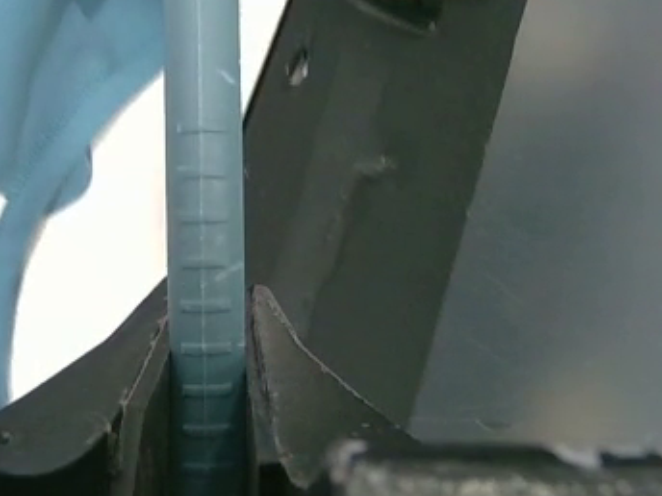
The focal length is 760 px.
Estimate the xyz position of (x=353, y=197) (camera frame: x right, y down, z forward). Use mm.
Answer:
(11, -26, 388)

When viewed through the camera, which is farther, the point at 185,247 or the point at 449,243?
the point at 449,243

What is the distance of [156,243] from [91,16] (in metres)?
0.105

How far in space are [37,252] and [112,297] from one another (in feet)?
0.125

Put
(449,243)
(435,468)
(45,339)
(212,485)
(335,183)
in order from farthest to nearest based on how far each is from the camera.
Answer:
(449,243), (335,183), (45,339), (212,485), (435,468)

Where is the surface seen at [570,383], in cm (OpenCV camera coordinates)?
(13.2, 7.5, 44.0)

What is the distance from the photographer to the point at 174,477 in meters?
0.101

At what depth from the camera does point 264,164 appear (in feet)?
1.207

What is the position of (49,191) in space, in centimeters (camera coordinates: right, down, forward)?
(-11.5, -2.3, 29.7)

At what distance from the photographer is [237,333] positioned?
104mm

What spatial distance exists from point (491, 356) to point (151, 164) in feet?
0.681

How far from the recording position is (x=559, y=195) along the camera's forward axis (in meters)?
0.450

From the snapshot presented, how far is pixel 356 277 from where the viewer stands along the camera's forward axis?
38.5cm

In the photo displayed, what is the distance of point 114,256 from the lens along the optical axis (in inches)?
13.02

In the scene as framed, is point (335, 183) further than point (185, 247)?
Yes

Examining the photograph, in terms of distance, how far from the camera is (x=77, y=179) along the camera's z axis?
0.316m

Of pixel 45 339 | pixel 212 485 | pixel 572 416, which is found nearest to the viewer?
pixel 212 485

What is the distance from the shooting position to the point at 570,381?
17.34 inches

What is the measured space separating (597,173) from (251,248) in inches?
8.86

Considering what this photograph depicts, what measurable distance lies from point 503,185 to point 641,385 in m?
0.146

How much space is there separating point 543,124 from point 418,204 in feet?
0.333

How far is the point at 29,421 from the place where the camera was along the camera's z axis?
77 mm

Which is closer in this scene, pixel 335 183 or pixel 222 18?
pixel 222 18
